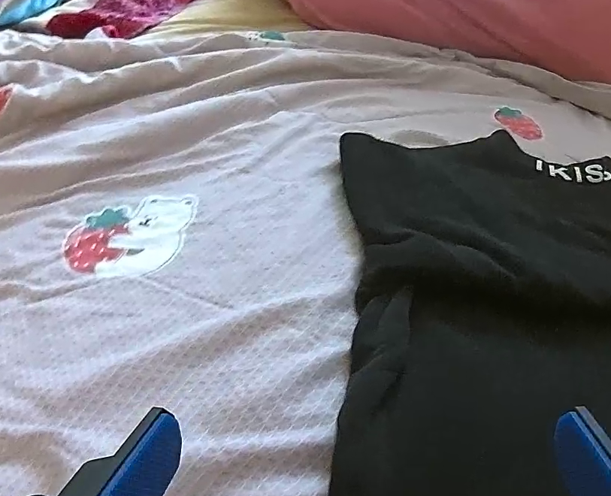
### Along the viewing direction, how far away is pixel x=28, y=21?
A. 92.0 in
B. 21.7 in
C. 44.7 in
B

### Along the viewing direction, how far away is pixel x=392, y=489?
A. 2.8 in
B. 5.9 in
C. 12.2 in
B

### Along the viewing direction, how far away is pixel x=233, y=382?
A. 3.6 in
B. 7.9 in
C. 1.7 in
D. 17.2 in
B

